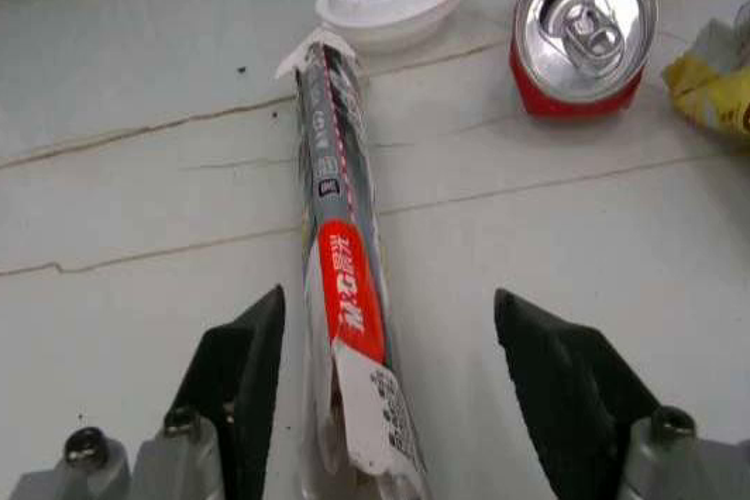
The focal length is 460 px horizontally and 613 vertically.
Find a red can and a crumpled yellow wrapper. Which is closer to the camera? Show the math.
Red can: at (582, 40), depth: about 18.8 cm
Crumpled yellow wrapper: at (742, 75), depth: about 16.4 cm
Depths: 16.4 < 18.8
Answer: crumpled yellow wrapper
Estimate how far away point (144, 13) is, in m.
0.408
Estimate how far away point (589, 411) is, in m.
0.084
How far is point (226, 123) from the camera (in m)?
0.261
